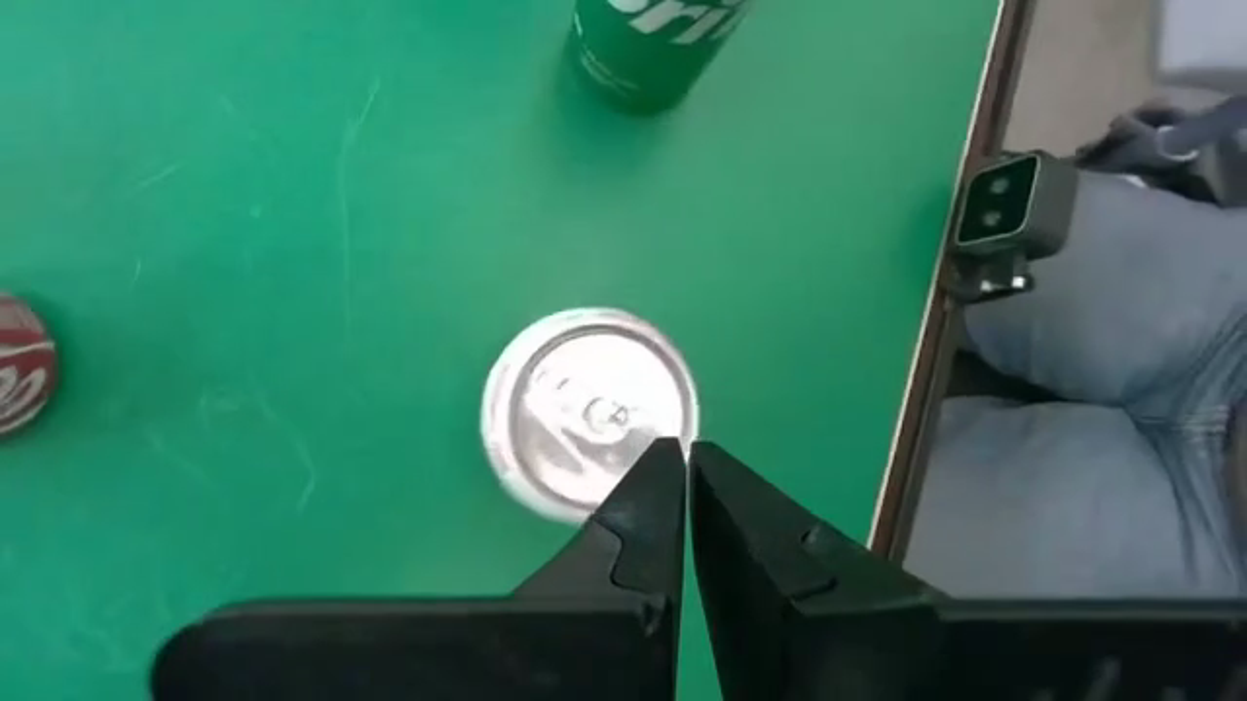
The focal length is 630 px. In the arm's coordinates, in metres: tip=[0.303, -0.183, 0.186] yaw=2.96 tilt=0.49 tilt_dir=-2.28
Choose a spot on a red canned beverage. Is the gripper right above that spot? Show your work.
Red canned beverage: at (28, 349)
Where the gripper would land: (607, 443)
Offset right in the image ≈ -0.194 m
Offset up in the image ≈ 0.031 m
Image right, in the arm's axes = (cos(yaw), sin(yaw)) = (cos(2.96), sin(2.96)) = (-0.984, 0.181)
Image up, in the arm's axes = (-sin(yaw), cos(yaw)) = (-0.181, -0.984)
Move = offset right · image right + offset up · image up = -0.194 · (-0.984, 0.181) + 0.031 · (-0.181, -0.984) = (0.185, -0.066) m
Goal = tip + move = (0.303, -0.183) + (0.185, -0.066) = (0.488, -0.249) m
Distance to move = √(0.185² + (-0.066)²) = 0.196 m
Lined up (within 0.02 m)? 0.196 ≥ 0.02, so no
